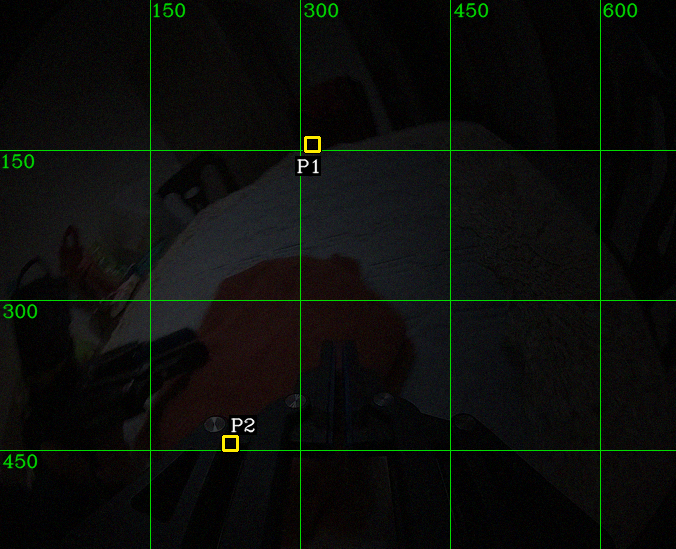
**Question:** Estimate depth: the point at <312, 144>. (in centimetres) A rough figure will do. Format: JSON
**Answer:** {"result_cm": 101}

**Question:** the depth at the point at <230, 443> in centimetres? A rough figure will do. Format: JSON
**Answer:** {"result_cm": 6}

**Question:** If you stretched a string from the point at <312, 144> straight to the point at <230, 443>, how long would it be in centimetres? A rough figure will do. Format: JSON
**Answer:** {"result_cm": 115}

